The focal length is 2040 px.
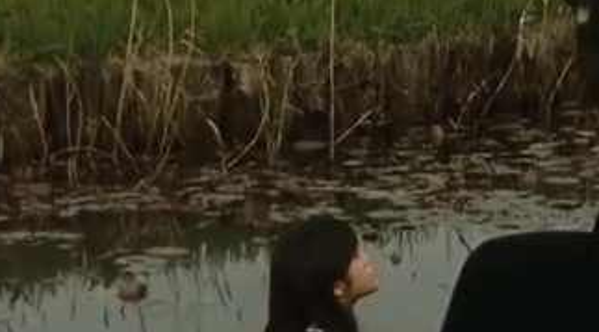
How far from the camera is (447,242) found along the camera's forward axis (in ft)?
27.0

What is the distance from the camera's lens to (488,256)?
19.8 feet

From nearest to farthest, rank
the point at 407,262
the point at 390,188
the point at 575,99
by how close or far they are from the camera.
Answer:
the point at 407,262
the point at 390,188
the point at 575,99

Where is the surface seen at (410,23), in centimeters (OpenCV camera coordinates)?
(59, -76, 1084)

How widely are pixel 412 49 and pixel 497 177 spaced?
3.91 feet

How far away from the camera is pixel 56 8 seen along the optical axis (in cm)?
1044

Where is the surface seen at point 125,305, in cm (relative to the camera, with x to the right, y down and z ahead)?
(-62, 49, 729)

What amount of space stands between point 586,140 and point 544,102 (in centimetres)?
58

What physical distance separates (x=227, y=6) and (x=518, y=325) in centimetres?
513

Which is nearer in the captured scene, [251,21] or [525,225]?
[525,225]

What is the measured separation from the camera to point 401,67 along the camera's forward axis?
10468mm

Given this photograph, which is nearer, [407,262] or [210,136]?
[407,262]

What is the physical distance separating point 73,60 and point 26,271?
2048mm

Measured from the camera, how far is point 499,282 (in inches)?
235

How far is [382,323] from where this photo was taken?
694 cm

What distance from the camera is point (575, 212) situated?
8.79 meters

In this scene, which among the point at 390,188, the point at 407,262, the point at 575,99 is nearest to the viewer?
the point at 407,262

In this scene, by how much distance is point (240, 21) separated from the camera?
1055cm

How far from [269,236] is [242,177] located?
1.13 m

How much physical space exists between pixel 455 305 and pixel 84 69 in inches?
154

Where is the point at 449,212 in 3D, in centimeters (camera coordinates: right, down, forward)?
(65, 20, 879)

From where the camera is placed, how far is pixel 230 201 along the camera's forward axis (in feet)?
29.4

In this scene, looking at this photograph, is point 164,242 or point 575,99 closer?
point 164,242
